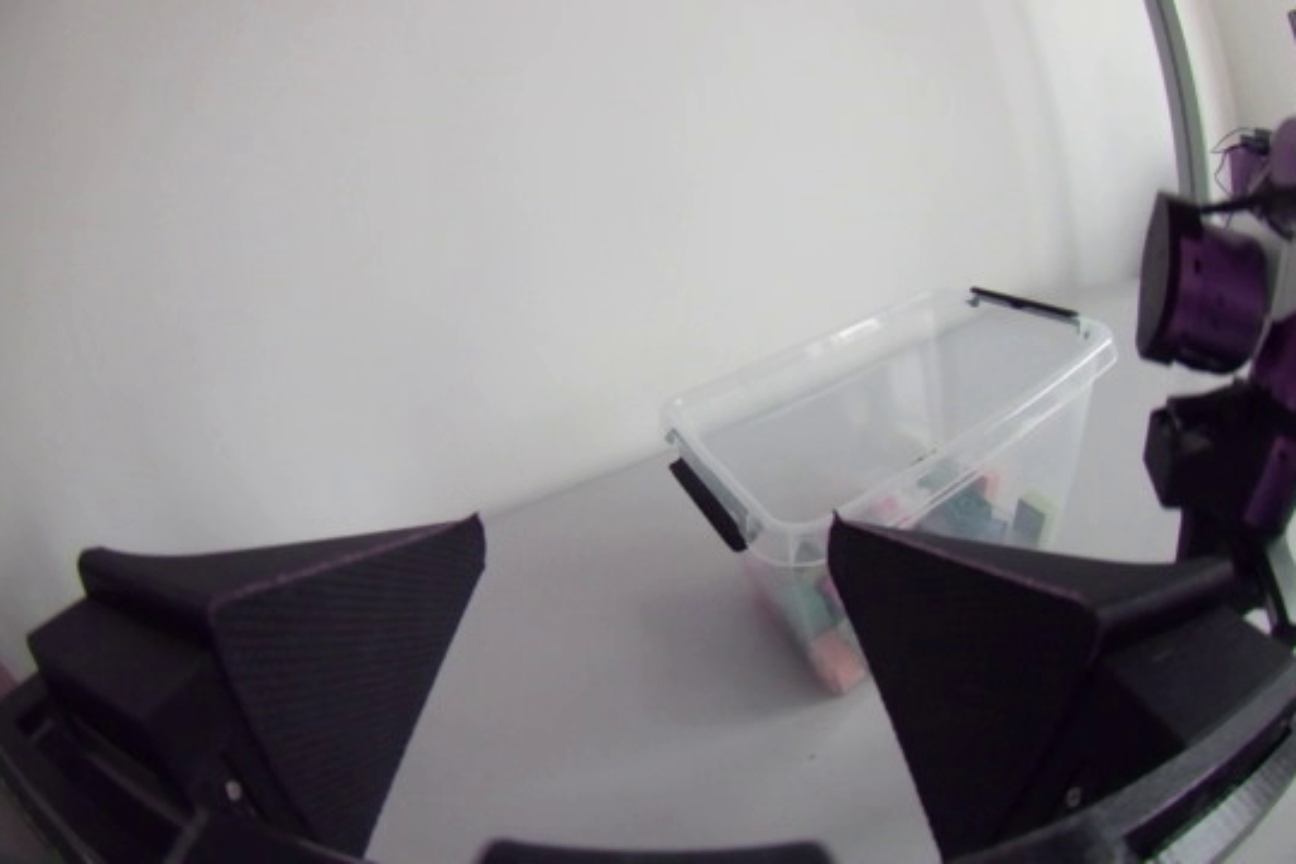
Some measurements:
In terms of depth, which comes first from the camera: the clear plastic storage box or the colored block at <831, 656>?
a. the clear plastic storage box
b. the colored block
b.

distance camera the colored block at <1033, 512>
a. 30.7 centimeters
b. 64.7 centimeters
a.

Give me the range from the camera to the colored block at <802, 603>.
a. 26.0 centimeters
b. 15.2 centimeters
a.

